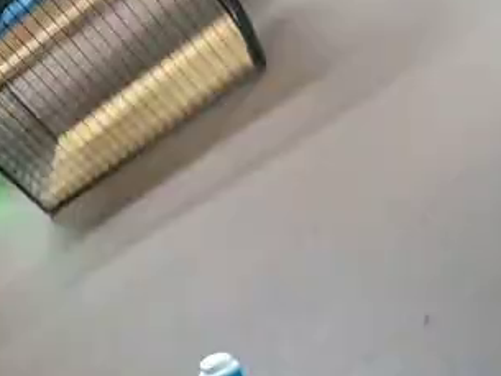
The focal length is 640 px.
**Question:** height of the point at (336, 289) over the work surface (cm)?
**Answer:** 0.0 cm

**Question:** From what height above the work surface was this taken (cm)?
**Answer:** 27.3 cm

